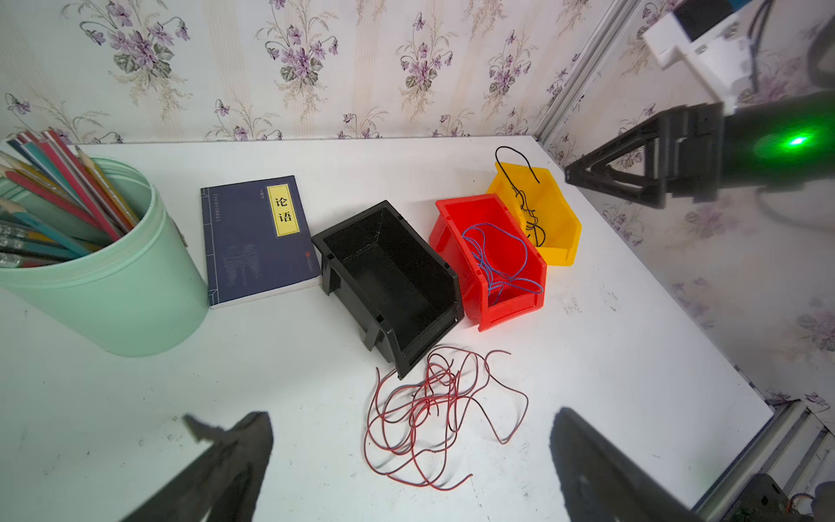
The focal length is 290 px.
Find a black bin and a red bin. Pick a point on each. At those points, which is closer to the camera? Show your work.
Black bin: at (392, 281), depth ≈ 42.6 cm
Red bin: at (465, 212), depth ≈ 47.2 cm
Compare the depths: 42.6 < 47.2
Closer to the camera: black bin
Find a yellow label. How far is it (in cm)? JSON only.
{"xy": [279, 191], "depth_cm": 45.1}
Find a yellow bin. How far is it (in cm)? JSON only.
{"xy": [561, 225], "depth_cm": 52.9}
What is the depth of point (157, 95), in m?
0.442
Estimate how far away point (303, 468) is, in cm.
28.7
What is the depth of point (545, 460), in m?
0.352
